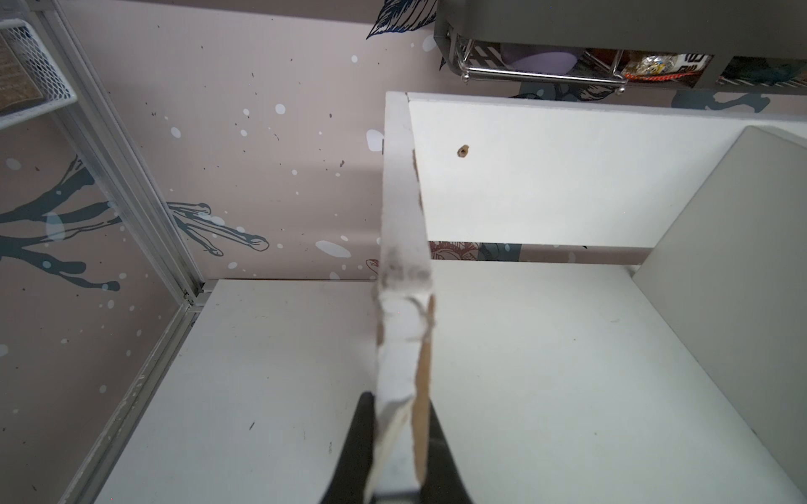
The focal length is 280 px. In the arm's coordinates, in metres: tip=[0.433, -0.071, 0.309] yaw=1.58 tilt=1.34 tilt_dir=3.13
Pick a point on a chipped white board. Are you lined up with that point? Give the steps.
Chipped white board: at (570, 174)
Spot straight below the gripper: (399, 406)
Offset right in the picture ≈ 0.091 m
Offset up in the picture ≈ 0.100 m
Picture right, in the arm's axes = (cos(yaw), sin(yaw)) = (cos(1.58), sin(1.58)) = (-0.009, 1.000)
Picture up, in the arm's axes = (-sin(yaw), cos(yaw)) = (-1.000, -0.009)
Move = offset right · picture right + offset up · picture up = 0.091 · (-0.009, 1.000) + 0.100 · (-1.000, -0.009) = (-0.101, 0.090) m
Target = tip + move = (0.433, -0.071) + (-0.101, 0.090) = (0.332, 0.019) m
Length of the move = √((-0.101)² + 0.090²) = 0.135 m
Lined up (within 0.02 m)? 0.135 ≥ 0.02, so no
